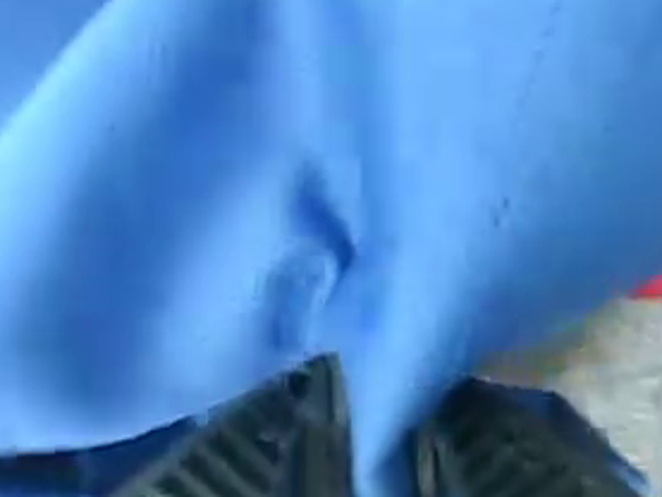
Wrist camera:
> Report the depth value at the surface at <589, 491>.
10.4 centimeters.
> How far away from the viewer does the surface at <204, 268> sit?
14.2 centimeters.
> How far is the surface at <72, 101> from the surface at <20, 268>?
2.2 centimeters.
